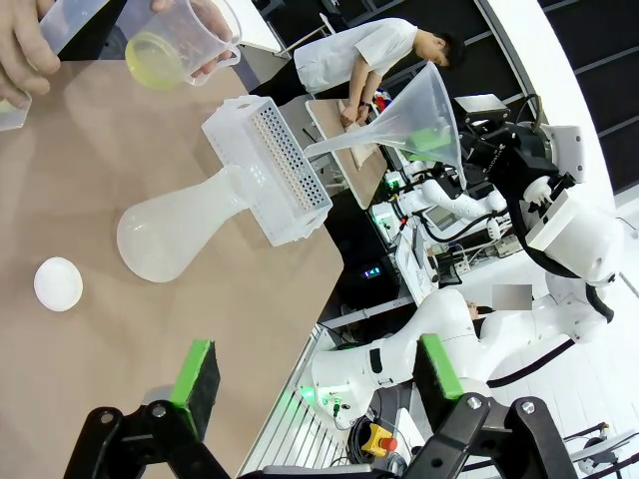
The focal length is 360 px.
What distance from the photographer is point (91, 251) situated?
347 millimetres

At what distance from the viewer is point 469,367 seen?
62.5 cm

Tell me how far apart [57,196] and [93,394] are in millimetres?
217

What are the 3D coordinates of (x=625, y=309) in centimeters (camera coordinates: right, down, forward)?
(271.6, 56.5, 233.0)

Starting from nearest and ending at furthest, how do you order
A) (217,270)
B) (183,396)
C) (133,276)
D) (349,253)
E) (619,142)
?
1. (183,396)
2. (133,276)
3. (217,270)
4. (349,253)
5. (619,142)

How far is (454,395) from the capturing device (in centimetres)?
10.7

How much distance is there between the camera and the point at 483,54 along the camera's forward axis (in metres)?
3.517

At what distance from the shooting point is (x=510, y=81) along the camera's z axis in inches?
139.07

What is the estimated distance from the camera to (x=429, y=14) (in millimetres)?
3539

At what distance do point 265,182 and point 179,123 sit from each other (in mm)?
185

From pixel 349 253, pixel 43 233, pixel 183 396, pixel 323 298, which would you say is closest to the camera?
pixel 183 396

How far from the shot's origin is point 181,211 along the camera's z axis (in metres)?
0.496

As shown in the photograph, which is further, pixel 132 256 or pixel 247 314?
pixel 247 314

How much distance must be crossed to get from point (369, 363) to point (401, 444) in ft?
1.439

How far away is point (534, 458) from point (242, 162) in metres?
0.617

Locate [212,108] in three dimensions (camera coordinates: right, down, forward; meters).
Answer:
(-0.216, -0.280, 0.677)

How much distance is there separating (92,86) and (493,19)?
14.162 feet

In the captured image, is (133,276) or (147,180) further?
(147,180)

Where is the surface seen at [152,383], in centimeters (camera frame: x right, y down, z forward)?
(-18.4, 15.3, 35.2)

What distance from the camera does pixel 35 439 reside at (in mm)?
210

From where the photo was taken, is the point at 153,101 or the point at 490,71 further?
the point at 490,71

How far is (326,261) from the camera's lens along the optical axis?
84.9 centimetres

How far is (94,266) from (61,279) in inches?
1.97
